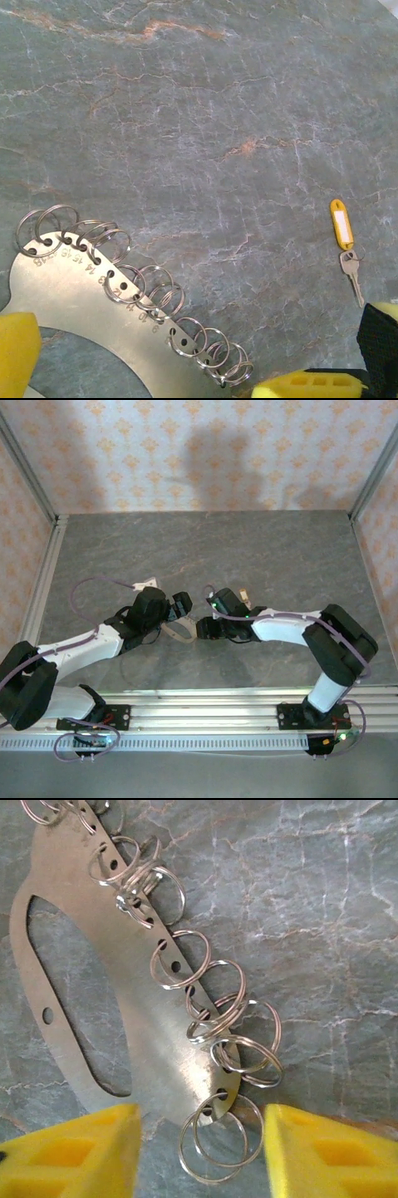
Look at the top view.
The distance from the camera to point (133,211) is 194 mm.
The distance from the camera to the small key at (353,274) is 302 mm.
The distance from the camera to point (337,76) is 377 mm.
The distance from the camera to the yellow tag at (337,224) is 304 mm.
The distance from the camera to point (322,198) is 305 mm.
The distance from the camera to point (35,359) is 93 mm.
